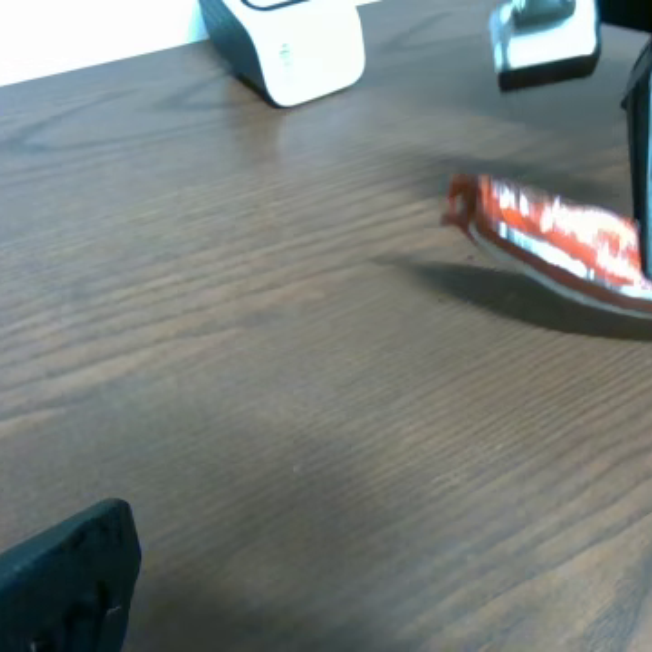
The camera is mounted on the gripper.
How do I get my jaws over to the red-brown foil-wrapped chocolate snack bar? Need all three directions. (Unit: cm) Answer: right 5.9, up 0.1, forward 15.0
